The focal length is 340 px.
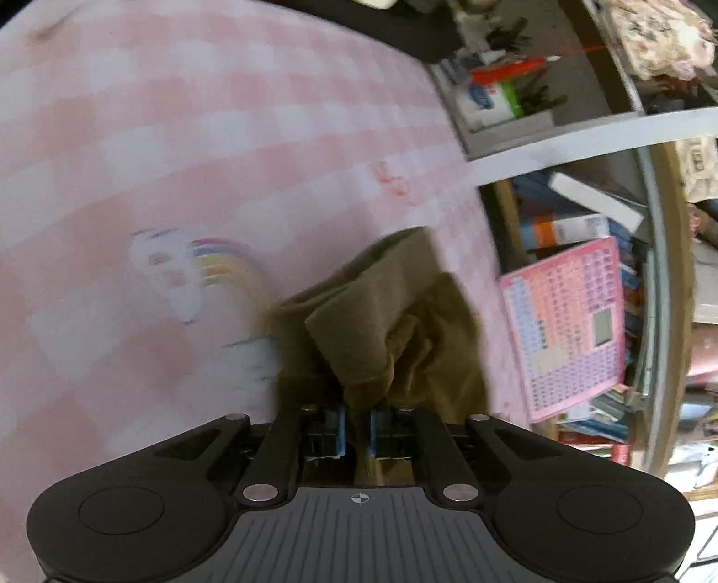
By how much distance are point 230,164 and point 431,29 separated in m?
0.36

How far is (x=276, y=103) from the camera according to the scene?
0.591ft

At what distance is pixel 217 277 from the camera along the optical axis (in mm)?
139

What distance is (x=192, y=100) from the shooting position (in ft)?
0.44

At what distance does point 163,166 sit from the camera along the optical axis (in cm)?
12.3

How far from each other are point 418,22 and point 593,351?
567 mm

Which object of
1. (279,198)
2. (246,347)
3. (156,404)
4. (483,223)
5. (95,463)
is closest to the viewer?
(95,463)

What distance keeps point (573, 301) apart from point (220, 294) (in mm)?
505

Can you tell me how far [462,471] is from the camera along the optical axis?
0.06 metres

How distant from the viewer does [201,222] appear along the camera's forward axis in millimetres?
136

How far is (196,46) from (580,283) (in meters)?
0.54

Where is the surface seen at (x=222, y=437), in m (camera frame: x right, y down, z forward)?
(-0.035, 0.037, 0.078)

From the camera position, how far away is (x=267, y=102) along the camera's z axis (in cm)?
17.5

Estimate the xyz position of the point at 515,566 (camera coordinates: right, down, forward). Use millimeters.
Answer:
(24, 42, 36)

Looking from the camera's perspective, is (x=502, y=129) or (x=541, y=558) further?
(x=502, y=129)

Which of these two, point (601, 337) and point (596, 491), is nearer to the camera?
point (596, 491)

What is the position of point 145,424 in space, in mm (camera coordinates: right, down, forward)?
(-79, 48, 102)

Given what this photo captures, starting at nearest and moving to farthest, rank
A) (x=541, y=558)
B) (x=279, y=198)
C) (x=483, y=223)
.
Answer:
(x=541, y=558) < (x=279, y=198) < (x=483, y=223)

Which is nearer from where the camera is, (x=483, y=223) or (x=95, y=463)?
(x=95, y=463)

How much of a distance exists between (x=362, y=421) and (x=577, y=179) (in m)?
0.44

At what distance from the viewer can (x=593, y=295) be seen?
450 millimetres

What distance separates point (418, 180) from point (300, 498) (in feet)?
0.99

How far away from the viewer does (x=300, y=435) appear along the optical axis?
3.32 inches
